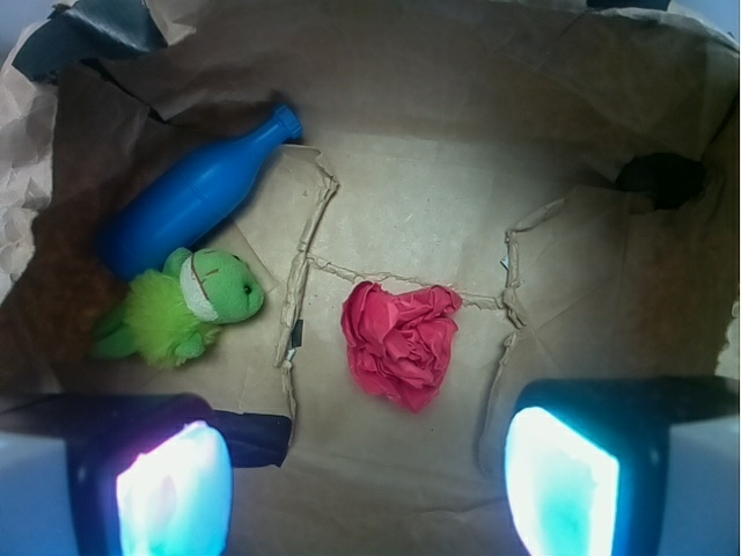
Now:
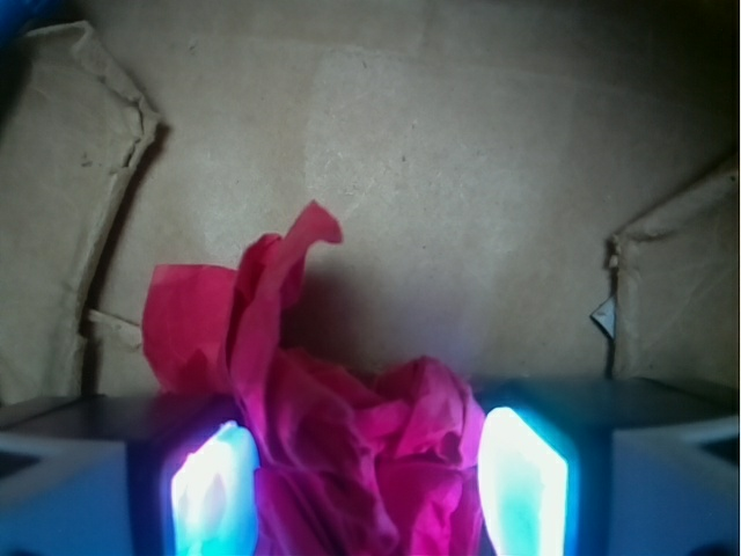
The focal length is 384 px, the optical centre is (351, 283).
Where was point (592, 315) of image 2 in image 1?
[500, 260]
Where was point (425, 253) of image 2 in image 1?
[435, 235]
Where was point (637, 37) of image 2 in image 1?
[520, 153]
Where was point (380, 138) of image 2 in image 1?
[419, 192]
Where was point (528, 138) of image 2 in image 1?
[475, 193]
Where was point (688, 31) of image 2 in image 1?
[544, 149]
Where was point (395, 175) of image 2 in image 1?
[425, 206]
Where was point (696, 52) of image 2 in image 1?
[547, 157]
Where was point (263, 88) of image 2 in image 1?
[376, 172]
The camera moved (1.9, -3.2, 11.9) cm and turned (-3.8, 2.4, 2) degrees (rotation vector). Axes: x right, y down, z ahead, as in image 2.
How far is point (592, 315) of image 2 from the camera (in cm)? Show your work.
Same point in image 1: (500, 260)
Lens distortion: small
With the camera's turn undone = (500, 260) rotated by (3.8, -2.4, -2) degrees = (481, 230)
Parallax in x = 481 − 592 = -111 px
Pixels from centre = 481 − 351 = 130 px
Depth = (focal length × move right − pixels from centre × move ahead) / parallax = (384 × 1.9 − 130 × 11.9) / (-111) = (729.6 − 1547) / (-111) = -817.4 / (-111) = 7.4 cm
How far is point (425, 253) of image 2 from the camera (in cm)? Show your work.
Same point in image 1: (435, 235)
Lens distortion: small
With the camera's turn undone = (435, 235) rotated by (3.8, -2.4, -2) degrees = (417, 207)
Parallax in y = 207 − 253 = -46 px
Pixels from centre = 207 − 283 = -76 px
Depth = (focal length × move down − pixels from centre × move ahead) / parallax = (384 × (-3.2) − (-76) × 11.9) / (-46) = (-1228.8 − (-904.4)) / (-46) = -324.4 / (-46) = 7.1 cm
